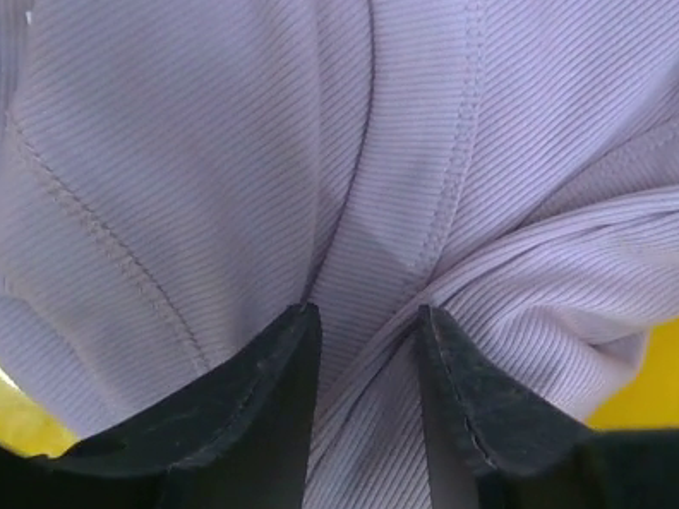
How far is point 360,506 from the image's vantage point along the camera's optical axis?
0.142m

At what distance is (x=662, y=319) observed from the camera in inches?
5.84

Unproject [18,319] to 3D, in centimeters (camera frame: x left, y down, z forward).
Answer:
(6.7, 1.4, 14.5)

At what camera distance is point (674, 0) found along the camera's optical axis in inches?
5.55

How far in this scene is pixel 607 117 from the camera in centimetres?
14.4

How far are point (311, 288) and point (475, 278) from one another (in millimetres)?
36

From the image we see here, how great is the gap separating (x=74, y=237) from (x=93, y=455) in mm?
68

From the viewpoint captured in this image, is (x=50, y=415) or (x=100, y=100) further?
(x=50, y=415)

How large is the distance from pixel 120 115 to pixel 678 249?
0.384 feet

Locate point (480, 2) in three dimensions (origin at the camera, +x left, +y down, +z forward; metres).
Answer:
(-0.029, -0.052, 0.135)

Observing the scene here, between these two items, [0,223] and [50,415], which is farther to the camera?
[50,415]

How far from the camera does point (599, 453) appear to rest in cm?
3.6

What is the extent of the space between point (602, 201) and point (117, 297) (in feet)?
0.338

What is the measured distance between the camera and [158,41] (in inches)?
5.04

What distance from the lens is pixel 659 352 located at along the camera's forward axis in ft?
0.516

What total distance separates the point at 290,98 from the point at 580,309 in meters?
0.076

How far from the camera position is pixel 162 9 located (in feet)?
0.417

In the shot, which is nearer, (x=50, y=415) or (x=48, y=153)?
(x=48, y=153)

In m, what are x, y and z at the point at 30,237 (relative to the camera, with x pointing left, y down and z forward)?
(0.058, -0.003, 0.131)

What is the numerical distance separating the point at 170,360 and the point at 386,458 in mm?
50

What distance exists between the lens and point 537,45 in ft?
0.460
